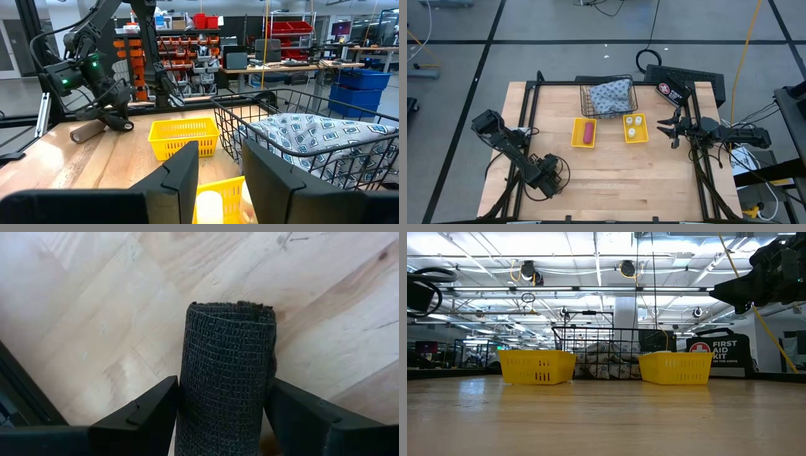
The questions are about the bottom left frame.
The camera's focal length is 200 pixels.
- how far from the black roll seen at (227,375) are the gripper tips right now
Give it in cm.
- I'd put it at 2.7cm.
